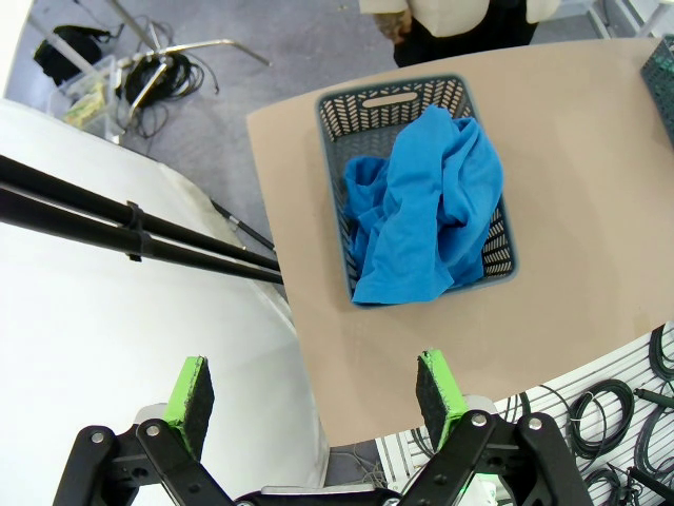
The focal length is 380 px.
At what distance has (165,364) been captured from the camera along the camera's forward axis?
0.63 m

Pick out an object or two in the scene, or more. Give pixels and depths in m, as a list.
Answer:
- grey basket [390,100]: 0.543 m

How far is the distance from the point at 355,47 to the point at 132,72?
1.23 meters

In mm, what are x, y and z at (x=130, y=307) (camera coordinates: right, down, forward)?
(-397, 101, 659)

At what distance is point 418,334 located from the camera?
0.57 metres

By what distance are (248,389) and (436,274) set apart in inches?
24.78

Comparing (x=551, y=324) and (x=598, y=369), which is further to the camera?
(x=598, y=369)

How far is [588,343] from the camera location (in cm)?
53.7

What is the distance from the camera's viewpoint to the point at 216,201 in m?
1.59

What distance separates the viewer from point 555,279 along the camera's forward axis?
21.97 inches

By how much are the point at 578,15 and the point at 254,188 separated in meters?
2.04

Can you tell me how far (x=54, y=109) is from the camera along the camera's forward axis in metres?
1.78

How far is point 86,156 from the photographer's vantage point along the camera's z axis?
101.5 cm

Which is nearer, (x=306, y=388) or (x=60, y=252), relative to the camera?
(x=60, y=252)

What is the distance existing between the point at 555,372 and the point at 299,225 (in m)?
0.49

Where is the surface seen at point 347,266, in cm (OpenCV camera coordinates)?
(1.4, 1.4, 47.2)

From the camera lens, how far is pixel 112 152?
48.78 inches

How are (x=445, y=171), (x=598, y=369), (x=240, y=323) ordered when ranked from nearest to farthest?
(x=445, y=171) → (x=598, y=369) → (x=240, y=323)
